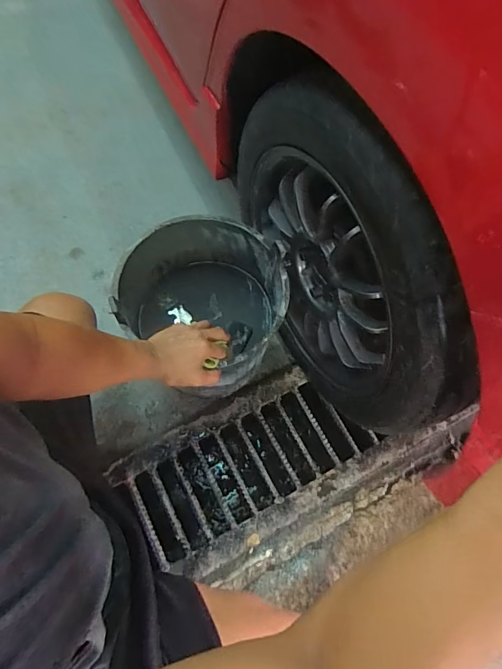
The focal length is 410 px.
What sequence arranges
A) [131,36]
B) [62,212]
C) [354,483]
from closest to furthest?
[354,483] → [62,212] → [131,36]

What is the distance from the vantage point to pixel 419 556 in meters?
0.252

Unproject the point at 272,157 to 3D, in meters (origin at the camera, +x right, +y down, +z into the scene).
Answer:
(0.035, -0.285, 0.660)

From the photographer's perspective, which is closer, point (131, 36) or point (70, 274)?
point (70, 274)

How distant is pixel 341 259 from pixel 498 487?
18.18 inches

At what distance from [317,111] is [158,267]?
1.519 feet

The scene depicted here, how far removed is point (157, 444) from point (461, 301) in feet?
2.239

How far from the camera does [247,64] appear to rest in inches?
29.35

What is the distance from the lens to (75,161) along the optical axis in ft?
4.089

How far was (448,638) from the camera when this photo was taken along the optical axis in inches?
9.08

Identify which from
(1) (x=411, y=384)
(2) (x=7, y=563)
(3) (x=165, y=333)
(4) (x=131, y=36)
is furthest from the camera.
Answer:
(4) (x=131, y=36)

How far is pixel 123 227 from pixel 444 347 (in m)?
0.890

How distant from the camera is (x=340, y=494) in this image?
0.877 metres

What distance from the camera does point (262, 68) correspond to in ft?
2.434

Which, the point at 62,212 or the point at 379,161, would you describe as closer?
the point at 379,161

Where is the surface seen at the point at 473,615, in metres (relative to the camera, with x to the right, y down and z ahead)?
(0.122, 0.155, 0.226)

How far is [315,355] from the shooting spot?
34.37 inches

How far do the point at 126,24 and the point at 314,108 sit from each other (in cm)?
111.0

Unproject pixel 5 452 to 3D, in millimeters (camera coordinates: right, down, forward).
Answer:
(-183, 88, 305)

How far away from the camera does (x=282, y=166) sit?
26.69 inches

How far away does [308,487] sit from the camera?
880 mm

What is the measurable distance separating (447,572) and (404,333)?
0.306 meters

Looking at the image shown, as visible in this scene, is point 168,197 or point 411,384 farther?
point 168,197
